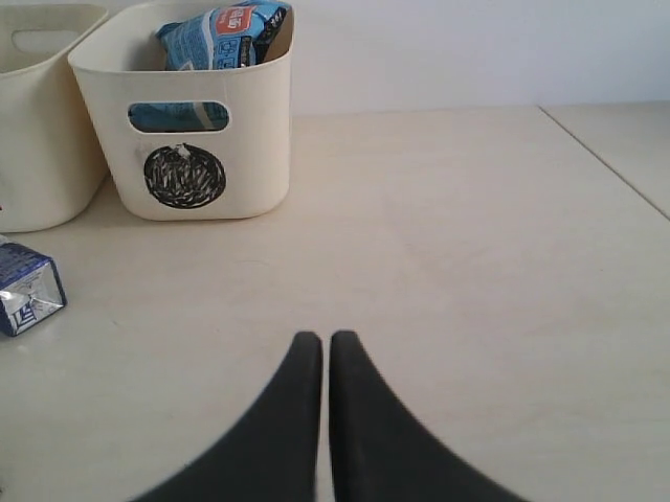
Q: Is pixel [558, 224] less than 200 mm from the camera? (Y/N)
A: N
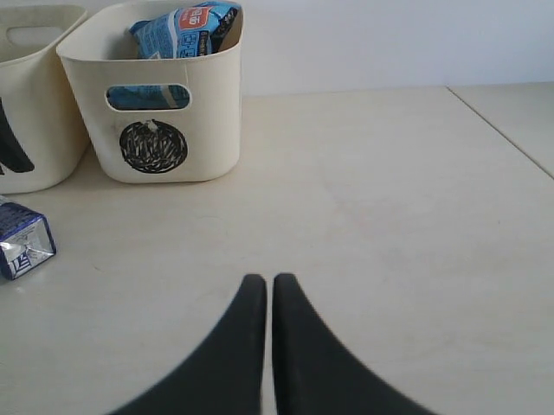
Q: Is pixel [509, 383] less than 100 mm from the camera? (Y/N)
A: N
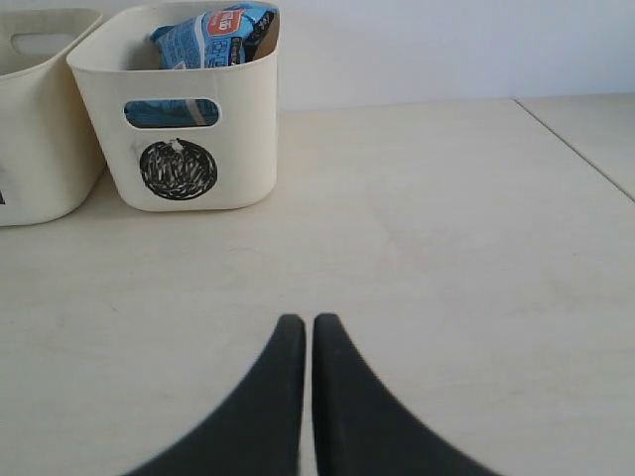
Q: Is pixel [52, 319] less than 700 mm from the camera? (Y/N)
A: Y
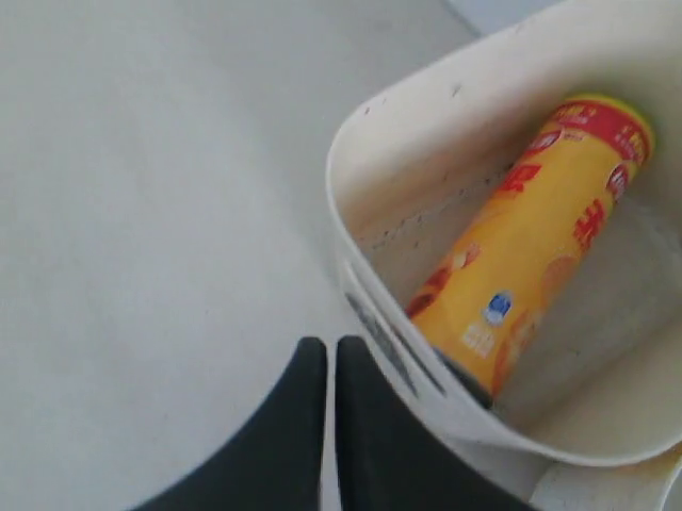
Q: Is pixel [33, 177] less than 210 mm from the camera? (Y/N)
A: N
